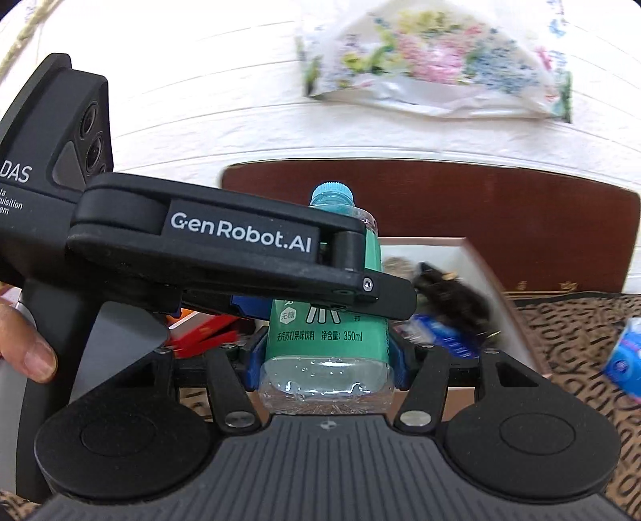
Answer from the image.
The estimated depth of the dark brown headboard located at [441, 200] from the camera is 44.6 centimeters.
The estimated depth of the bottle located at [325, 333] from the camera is 10.1 centimeters.
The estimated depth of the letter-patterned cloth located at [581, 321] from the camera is 37.8 centimeters.
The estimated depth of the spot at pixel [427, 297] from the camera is 36.2 centimeters.
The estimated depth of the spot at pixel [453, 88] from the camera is 36.1 centimeters.
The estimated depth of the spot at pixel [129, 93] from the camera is 44.2 centimeters.
